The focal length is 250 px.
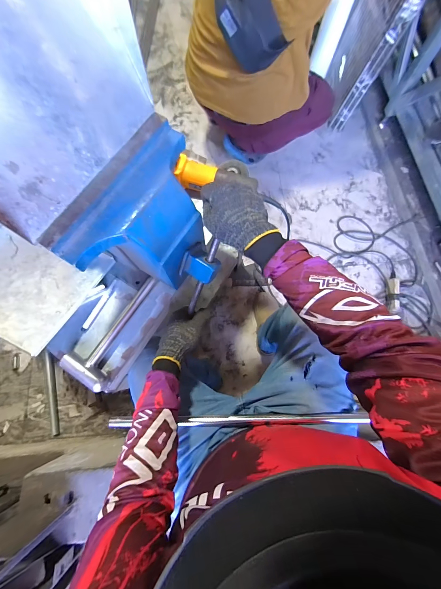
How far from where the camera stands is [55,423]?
0.93 metres

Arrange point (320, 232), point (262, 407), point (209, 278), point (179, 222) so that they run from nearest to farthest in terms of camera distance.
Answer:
point (179, 222), point (209, 278), point (262, 407), point (320, 232)

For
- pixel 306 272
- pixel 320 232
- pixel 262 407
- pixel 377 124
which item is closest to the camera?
pixel 306 272

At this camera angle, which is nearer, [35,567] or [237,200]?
[237,200]

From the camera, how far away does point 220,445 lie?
0.49 m

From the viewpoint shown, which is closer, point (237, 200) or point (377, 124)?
point (237, 200)

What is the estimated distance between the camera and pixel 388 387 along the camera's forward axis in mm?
255

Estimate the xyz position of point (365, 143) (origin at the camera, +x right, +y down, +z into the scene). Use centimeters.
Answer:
(75.1, -78.0, 128.1)

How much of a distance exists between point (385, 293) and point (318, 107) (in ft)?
2.68

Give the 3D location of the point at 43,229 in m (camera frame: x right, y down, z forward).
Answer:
(-0.224, -0.082, 0.312)

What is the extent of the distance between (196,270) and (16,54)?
32.7cm

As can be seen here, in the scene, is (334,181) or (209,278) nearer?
(209,278)

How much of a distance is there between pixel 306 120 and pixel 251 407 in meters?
1.16

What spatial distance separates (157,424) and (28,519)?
16.51 inches

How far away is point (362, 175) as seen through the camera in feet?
4.04

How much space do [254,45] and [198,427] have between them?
39.12 inches

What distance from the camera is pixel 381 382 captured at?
0.26 metres

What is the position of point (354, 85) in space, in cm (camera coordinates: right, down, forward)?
(62.1, -96.8, 114.7)

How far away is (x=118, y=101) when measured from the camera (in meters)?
0.32

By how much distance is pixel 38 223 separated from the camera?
0.31 m

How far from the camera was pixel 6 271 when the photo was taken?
0.53 meters

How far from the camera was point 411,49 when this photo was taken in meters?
1.07

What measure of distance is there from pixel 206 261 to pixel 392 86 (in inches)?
57.93
